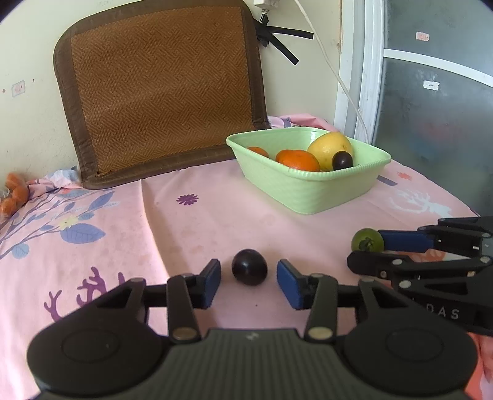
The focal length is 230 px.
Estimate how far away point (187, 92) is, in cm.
36.2
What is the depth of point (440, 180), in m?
0.38
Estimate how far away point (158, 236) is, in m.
0.20
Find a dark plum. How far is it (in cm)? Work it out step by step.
Pixel: (249, 266)
Edges: (249, 249), (249, 286)
Size in the image = 286 - 249 = 37 px
True size ≈ 2.5 cm
Depth = focal length * true size / size in the image = 230 * 2.5 / 37 = 15.5 cm
